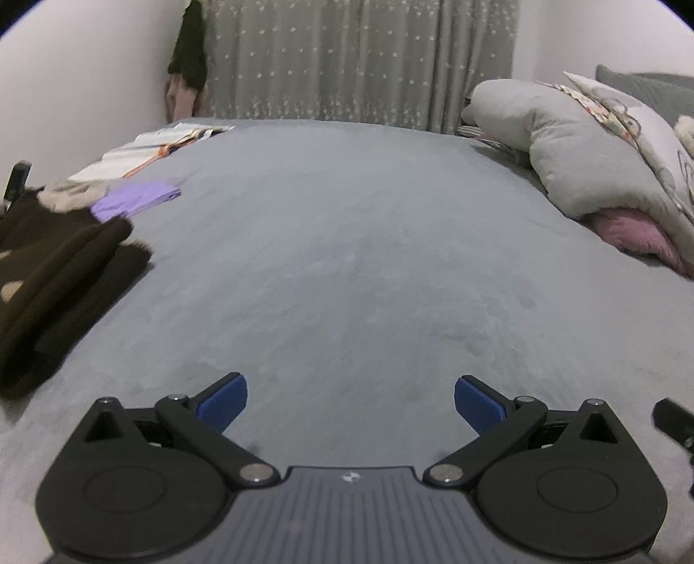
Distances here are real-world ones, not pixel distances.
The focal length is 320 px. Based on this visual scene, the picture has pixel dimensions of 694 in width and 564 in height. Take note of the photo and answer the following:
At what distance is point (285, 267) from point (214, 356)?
0.127m

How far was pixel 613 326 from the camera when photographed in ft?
0.933

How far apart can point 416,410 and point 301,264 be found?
0.619 feet

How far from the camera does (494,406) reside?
0.329ft

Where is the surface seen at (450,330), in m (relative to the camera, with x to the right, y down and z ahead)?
(0.084, 0.024, 0.263)

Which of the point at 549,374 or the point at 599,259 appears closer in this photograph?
the point at 549,374

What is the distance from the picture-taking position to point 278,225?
0.392 metres

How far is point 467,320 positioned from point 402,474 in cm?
23.5

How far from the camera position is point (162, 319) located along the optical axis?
0.798 feet

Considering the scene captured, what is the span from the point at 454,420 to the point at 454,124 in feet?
7.999

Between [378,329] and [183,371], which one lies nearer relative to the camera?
[183,371]

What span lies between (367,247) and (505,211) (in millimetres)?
328

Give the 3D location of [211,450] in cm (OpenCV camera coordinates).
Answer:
(-3.3, 3.5, 6.5)

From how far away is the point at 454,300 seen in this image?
11.72 inches

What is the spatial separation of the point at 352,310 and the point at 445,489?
22.0 cm

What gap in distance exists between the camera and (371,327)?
259mm

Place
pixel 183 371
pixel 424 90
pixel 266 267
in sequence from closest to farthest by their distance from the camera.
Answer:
pixel 183 371 → pixel 266 267 → pixel 424 90

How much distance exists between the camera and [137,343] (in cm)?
21.8

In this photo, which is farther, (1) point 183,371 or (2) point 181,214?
(2) point 181,214

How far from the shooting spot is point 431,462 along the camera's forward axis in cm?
17.1

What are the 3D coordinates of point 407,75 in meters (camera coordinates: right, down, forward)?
(0.411, -1.630, 1.877)

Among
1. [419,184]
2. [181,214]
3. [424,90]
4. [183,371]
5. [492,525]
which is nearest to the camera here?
[492,525]

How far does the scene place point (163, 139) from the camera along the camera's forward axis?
2.910 feet
